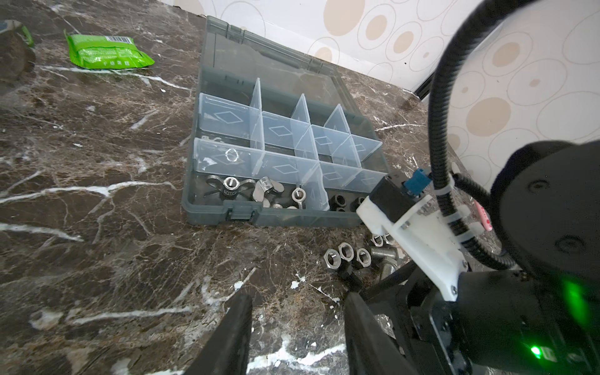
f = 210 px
distance from fingertips to the containers at <278, 130> = 24.6 cm.
